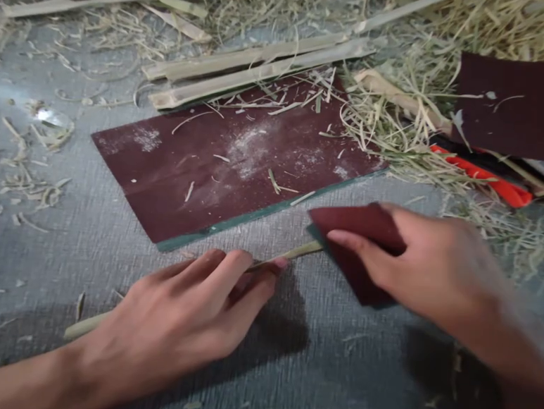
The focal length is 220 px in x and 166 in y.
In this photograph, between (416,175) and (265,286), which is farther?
(416,175)

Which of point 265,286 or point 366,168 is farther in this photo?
point 366,168

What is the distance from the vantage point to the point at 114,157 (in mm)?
169

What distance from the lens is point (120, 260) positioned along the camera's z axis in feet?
0.538

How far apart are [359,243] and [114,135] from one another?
0.225 m

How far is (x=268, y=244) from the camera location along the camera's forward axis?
18.6 cm

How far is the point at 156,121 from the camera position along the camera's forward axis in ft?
0.589

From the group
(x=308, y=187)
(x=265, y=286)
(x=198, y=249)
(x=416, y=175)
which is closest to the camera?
(x=265, y=286)

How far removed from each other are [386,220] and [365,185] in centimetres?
6.5

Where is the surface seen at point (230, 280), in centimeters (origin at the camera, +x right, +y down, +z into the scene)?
(-2.4, 5.8, 12.6)

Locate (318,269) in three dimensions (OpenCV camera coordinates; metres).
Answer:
(0.039, 0.073, 0.191)

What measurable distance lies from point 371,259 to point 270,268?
0.073 m

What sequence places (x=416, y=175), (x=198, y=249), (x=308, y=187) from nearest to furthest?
(x=198, y=249) < (x=308, y=187) < (x=416, y=175)

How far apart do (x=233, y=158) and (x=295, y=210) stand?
0.259ft

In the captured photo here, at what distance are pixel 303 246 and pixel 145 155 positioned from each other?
165mm

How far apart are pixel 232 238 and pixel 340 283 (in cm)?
10.6

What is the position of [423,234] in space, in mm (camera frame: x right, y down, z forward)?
(90, 24, 140)

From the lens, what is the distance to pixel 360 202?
207mm

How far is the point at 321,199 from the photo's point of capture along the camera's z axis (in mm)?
200

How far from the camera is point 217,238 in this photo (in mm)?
179

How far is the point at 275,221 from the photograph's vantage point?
0.624ft

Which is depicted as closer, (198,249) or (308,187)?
(198,249)

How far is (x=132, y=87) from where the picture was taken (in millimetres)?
183
